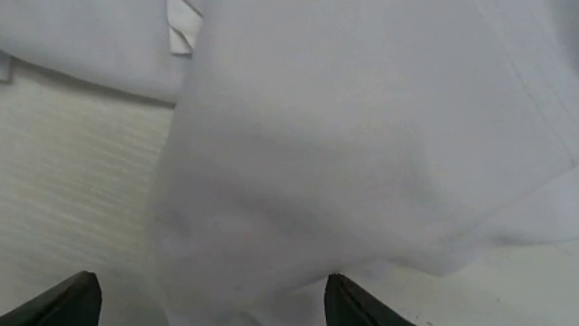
Operator: Looking at the image, does the white cloth seen at (423, 86) sit to the right of the end effector?
A: Yes
B: No
Robot: A
Operator: What is the projected distance from the fingertips to the white cloth seen at (423, 86) along the approach direction?
A: 37 millimetres
B: 69 millimetres
Robot: A
